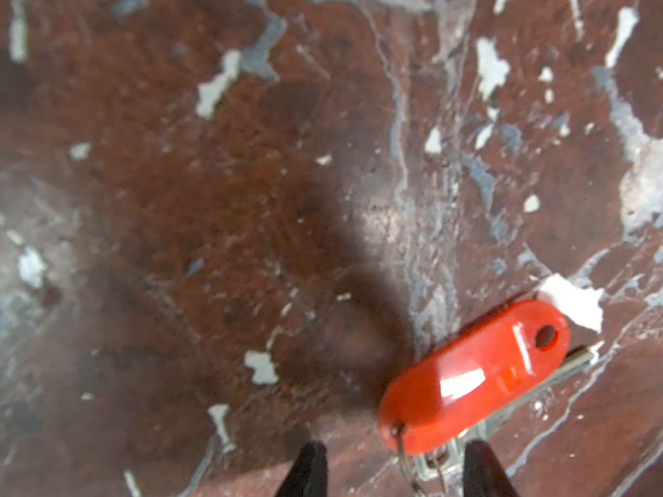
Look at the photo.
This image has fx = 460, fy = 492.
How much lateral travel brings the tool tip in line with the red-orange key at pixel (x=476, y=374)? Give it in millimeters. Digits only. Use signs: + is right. 20
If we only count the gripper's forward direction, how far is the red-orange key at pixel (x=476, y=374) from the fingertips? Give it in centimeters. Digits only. 1.6
